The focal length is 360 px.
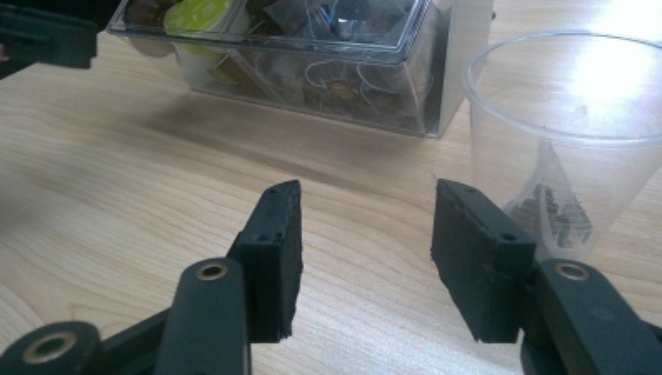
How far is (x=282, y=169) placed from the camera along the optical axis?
0.837 feet

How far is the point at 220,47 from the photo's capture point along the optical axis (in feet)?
0.779

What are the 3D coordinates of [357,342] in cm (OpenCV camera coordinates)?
(1.2, 6.9, 16.0)

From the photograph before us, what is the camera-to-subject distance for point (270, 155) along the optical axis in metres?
0.269

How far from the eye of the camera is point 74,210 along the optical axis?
26.2 centimetres

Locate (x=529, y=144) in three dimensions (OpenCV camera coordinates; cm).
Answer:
(5.9, -1.3, 10.6)

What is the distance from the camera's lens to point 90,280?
0.698 ft

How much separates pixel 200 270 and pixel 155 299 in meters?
0.150

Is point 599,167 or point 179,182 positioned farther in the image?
point 179,182

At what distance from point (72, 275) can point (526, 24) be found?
1.421ft

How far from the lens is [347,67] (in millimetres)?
209

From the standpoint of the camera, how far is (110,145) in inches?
12.54

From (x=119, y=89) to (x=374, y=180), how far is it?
331mm

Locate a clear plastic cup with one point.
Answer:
(576,139)

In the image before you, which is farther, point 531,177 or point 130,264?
point 130,264

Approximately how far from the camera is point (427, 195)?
0.215 m

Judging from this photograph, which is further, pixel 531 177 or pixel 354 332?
pixel 354 332

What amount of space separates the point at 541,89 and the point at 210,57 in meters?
0.227
